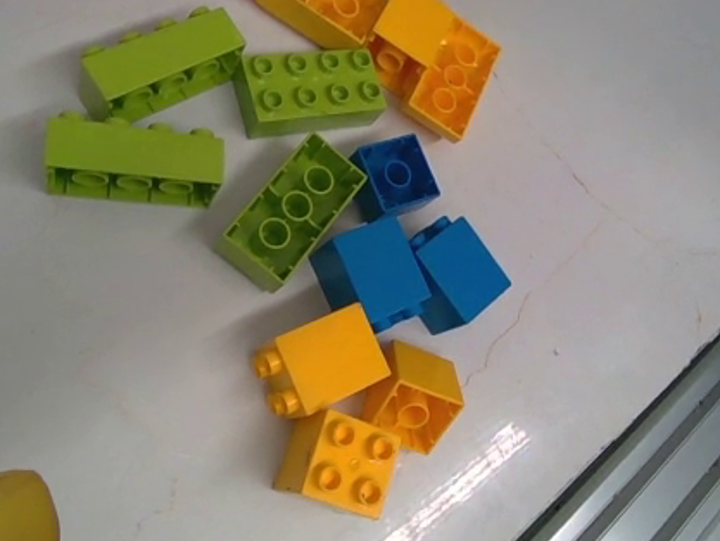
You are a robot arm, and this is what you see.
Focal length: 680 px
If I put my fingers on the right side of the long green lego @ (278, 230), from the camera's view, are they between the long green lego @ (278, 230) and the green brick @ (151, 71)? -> no
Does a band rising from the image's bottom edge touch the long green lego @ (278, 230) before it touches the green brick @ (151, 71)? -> yes
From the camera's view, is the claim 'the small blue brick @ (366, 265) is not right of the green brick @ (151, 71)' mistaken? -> yes
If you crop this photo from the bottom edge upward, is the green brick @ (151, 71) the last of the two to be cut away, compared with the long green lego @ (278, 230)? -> yes
